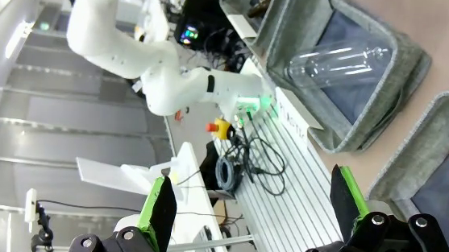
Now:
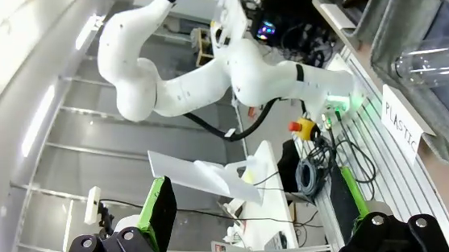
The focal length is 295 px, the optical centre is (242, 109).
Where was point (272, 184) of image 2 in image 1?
[194, 182]
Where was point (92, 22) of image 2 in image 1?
[21, 29]
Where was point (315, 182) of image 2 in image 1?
[233, 178]
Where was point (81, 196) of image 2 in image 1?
[18, 208]
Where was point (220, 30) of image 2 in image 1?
[143, 36]
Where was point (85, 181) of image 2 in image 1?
[20, 192]
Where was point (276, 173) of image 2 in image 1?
[198, 172]
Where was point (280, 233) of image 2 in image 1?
[204, 227]
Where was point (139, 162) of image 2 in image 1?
[69, 170]
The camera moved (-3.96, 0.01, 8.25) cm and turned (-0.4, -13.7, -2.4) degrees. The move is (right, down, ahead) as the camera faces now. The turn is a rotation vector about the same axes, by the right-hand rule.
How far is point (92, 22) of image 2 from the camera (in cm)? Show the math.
In image 1: (21, 29)
Lens distortion: too large to triangulate
Estimated depth ≈ 434.7 cm
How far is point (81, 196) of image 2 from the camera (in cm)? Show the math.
In image 1: (18, 208)
Lens distortion: too large to triangulate
Estimated depth ≈ 286.7 cm
